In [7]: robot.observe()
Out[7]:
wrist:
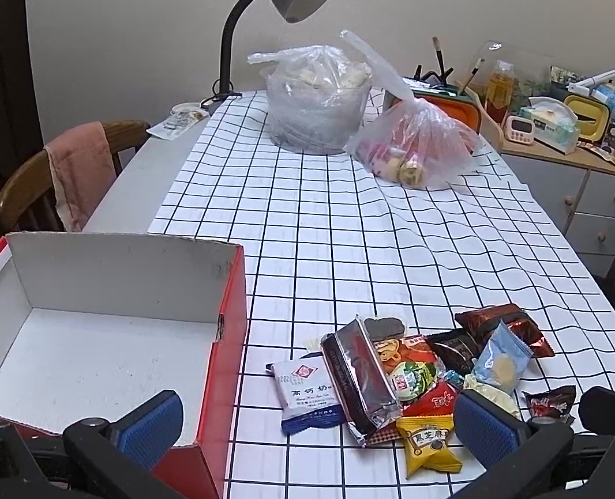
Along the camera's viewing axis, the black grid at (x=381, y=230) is 631 mm out.
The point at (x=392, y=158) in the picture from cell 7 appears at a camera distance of 747 mm.
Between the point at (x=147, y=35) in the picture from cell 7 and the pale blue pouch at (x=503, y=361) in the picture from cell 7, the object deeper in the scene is the point at (x=147, y=35) in the picture from cell 7.
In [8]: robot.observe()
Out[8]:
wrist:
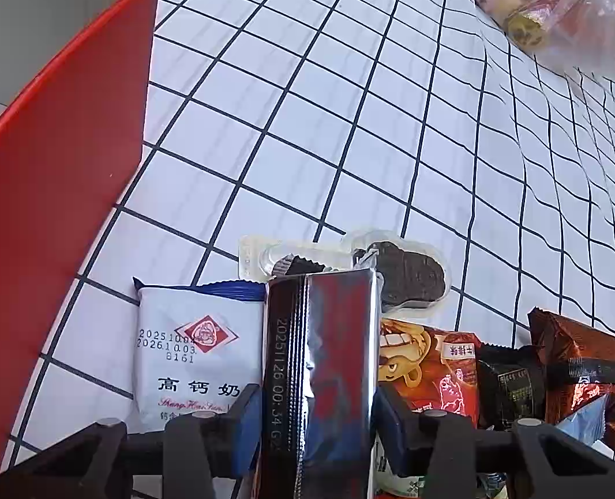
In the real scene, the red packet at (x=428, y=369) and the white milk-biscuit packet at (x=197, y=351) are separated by 99 mm, point to point.
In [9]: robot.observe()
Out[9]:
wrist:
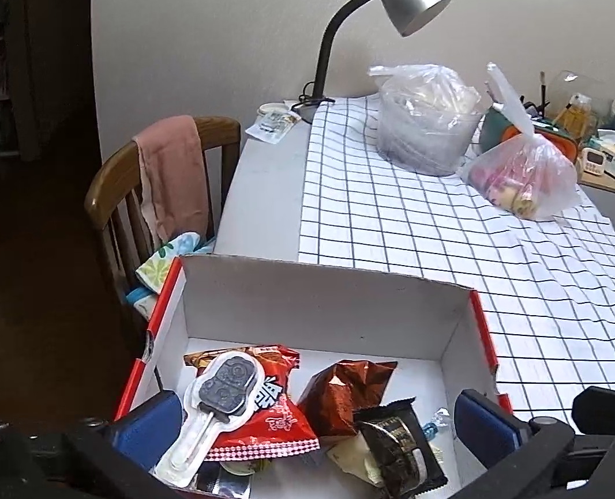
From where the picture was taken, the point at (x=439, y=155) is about 801 mm away.
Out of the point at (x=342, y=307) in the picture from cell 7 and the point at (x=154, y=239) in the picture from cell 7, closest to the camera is the point at (x=154, y=239) in the picture from cell 7.
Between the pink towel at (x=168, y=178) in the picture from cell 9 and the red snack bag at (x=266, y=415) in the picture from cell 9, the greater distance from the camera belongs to the pink towel.
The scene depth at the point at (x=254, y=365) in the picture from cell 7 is 416 mm.
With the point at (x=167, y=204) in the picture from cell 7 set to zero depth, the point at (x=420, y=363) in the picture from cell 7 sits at -279 mm.
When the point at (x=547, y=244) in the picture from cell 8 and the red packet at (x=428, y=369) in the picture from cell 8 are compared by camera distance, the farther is the point at (x=547, y=244) in the picture from cell 8.
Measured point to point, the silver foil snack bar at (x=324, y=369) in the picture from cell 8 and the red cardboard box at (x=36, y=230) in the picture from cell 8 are 102 mm apart.
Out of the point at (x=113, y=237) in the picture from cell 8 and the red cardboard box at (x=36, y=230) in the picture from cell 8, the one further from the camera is the point at (x=113, y=237) in the picture from cell 8.
